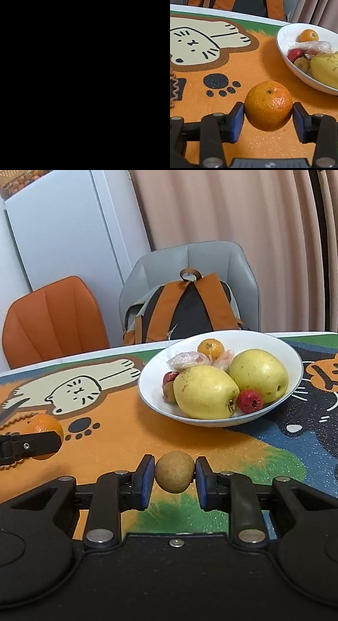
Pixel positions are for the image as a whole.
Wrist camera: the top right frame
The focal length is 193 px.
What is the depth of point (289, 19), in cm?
76.6
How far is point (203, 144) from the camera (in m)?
0.07
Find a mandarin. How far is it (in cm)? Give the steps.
Location: (269, 105)
Opposite edges: (257, 128), (280, 83)
Apparent size = √((280 - 257)² + (128 - 83)²) = 51 px
True size ≈ 3.8 cm
Depth = focal length × true size / apparent size = 193 × 3.8 / 51 = 14.4 cm
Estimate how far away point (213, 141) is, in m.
0.07
